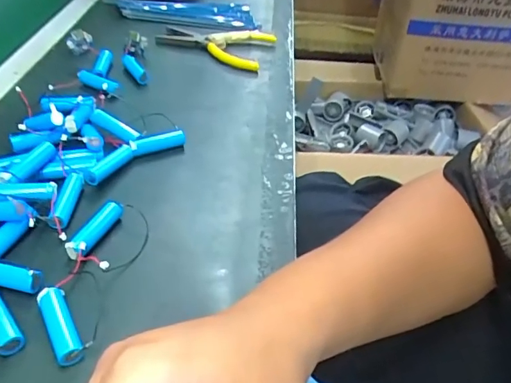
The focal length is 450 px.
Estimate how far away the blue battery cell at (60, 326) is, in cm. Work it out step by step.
Edge pixels: (46, 287), (74, 364)
True size parallel to the image plane ≈ 4.9 cm
Apparent size = sqrt((74 - 46)^2 + (364 - 287)^2) = 82 px
Depth = focal length * true size / apparent size = 450 * 4.9 / 82 = 26.9 cm
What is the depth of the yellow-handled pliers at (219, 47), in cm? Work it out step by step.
Edge pixels: (155, 37), (258, 63)
True size parallel to the image plane ≈ 14.1 cm
Apparent size = sqrt((258 - 155)^2 + (63 - 37)^2) = 106 px
Depth = focal length * true size / apparent size = 450 * 14.1 / 106 = 59.9 cm
